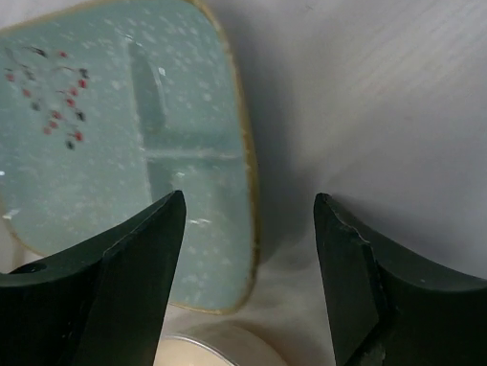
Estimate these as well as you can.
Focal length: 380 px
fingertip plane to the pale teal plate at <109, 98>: 6.7 centimeters.
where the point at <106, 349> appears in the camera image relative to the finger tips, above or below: Below.
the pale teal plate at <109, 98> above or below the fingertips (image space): Above.
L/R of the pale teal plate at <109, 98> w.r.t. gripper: Left.
